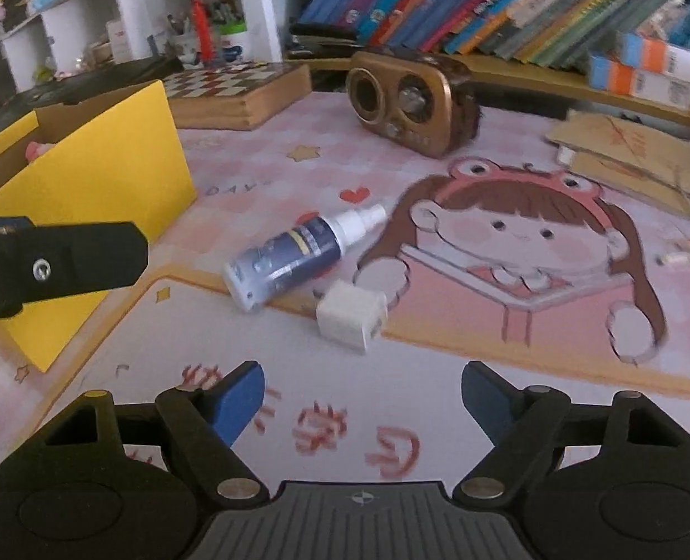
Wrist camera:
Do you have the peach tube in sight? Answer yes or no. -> No.
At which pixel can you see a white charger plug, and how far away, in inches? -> (351, 317), 8.4in
